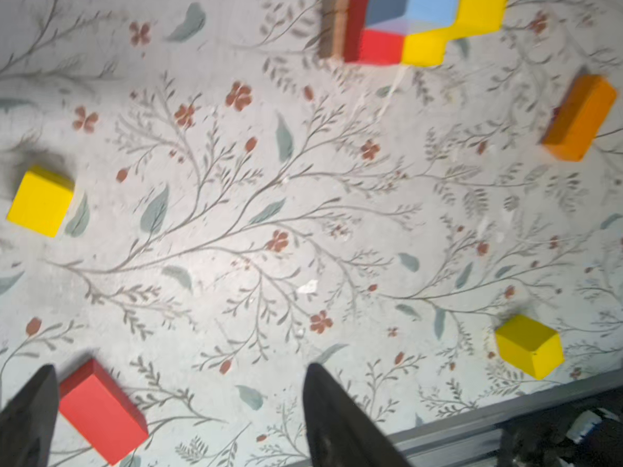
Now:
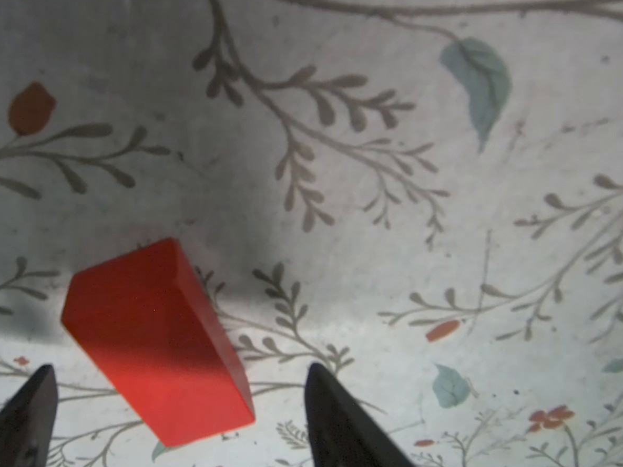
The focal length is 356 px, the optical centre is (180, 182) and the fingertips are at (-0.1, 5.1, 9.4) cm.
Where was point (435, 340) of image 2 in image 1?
[225, 372]
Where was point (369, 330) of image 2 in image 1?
[192, 376]
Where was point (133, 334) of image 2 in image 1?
[82, 403]
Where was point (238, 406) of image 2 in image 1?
[140, 432]
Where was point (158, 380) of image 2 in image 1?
[98, 424]
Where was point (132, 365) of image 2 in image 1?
[87, 421]
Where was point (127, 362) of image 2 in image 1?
[83, 418]
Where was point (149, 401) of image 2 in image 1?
[96, 437]
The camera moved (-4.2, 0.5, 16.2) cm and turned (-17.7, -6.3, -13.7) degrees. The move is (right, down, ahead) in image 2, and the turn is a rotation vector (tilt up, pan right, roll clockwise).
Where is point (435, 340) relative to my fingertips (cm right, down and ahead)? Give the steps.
Match in image 1: (225, 372)
Lens distortion: small
Corrected for the turn = (225, 372) rotated by (17.7, 6.3, 13.7) degrees = (228, 258)
Disparity in x = 228 - 435 = -207 px
Pixels from centre = 228 - 180 = 48 px
Depth = (focal length × move right - pixels from centre × move ahead) / disparity = (356 × (-4.2) - 48 × 16.2) / (-207) = (-1495.2 - 777.6) / (-207) = -2272.8 / (-207) = 11.0 cm
Right of the camera ≈ 7.9 cm
Down from the camera ≈ 4.6 cm
Offset = (right, down, depth) - fingertips = (7.9, 4.6, 11.0) - (-0.1, 5.1, 9.4) = (8.0, -0.5, 1.6) cm
Would closing now pinch that exact spot? no
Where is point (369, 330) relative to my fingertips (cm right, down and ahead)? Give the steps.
Match in image 1: (192, 376)
Lens distortion: small
Corrected for the turn = (192, 376) rotated by (17.7, 6.3, 13.7) degrees = (199, 254)
Disparity in x = 199 - 369 = -170 px
Pixels from centre = 199 - 180 = 19 px
Depth = (focal length × move right - pixels from centre × move ahead) / disparity = (356 × (-4.2) - 19 × 16.2) / (-170) = (-1495.2 - 307.8) / (-170) = -1803 / (-170) = 10.6 cm
Right of the camera ≈ 5.6 cm
Down from the camera ≈ 4.1 cm
Offset = (right, down, depth) - fingertips = (5.6, 4.1, 10.6) - (-0.1, 5.1, 9.4) = (5.7, -1.0, 1.2) cm
Would closing now pinch that exact spot? no
